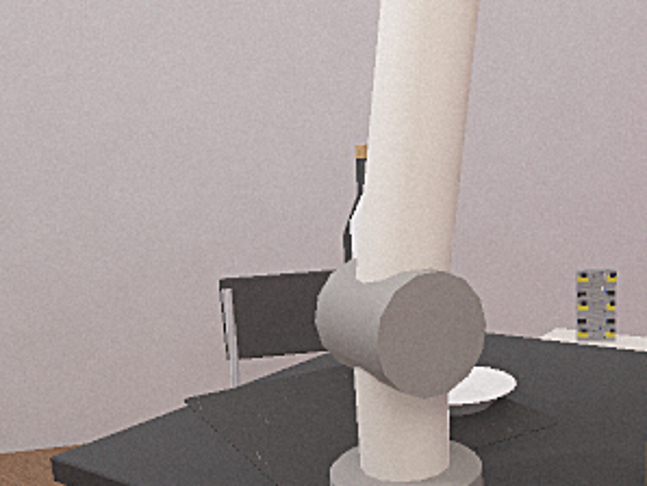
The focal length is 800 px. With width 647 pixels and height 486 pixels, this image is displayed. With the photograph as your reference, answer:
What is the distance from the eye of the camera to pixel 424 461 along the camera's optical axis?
0.63 meters

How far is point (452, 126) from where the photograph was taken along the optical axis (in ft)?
2.02

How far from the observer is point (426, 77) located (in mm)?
607

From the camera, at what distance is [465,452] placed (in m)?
0.68

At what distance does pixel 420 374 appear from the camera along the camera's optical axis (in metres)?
0.60

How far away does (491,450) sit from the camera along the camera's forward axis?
76.9 cm

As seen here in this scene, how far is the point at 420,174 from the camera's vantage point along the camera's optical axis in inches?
24.07

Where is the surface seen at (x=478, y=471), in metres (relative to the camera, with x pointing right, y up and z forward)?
(0.130, -0.193, 0.645)

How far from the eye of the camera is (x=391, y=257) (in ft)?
2.03

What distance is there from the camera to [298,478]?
0.74m

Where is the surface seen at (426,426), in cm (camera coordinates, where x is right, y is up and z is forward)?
(8.4, -14.9, 63.2)

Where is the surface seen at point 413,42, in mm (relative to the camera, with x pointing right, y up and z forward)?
(69, 149, 609)
